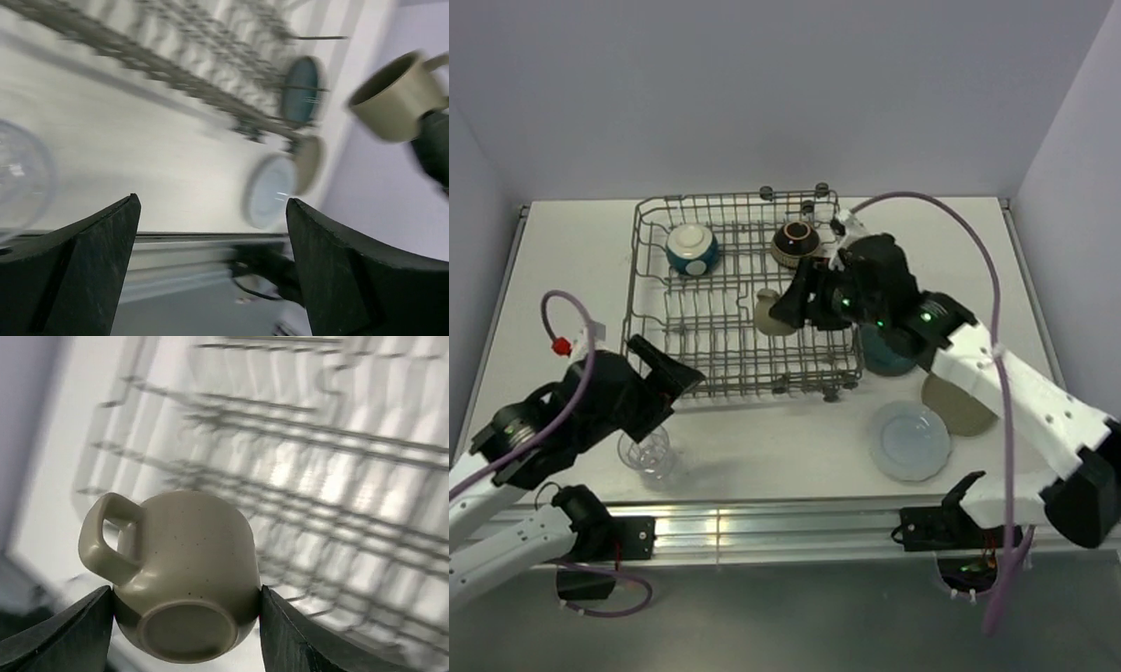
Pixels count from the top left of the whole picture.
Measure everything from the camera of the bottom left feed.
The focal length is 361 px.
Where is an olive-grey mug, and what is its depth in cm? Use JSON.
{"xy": [193, 552], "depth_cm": 13.3}
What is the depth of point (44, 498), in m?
0.648
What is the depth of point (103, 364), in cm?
56.8
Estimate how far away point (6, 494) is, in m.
0.695
